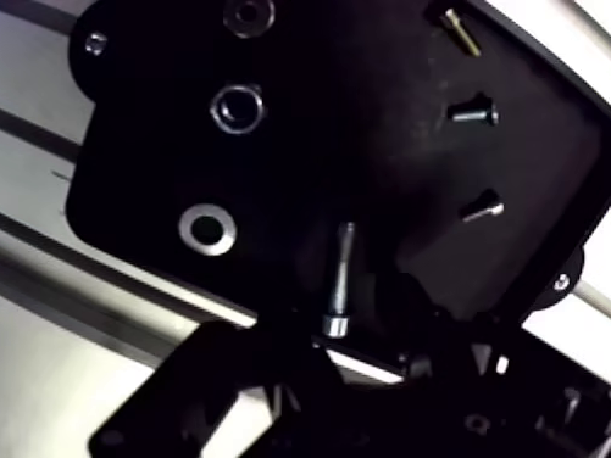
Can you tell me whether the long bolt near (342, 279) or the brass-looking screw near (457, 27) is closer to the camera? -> The brass-looking screw is closer.
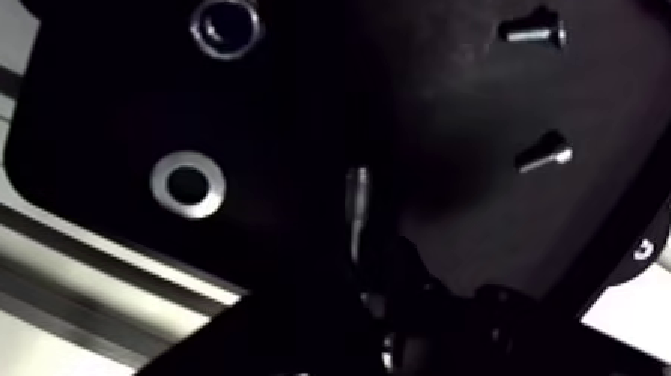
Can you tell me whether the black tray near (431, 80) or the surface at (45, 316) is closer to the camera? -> The black tray near (431, 80) is closer.
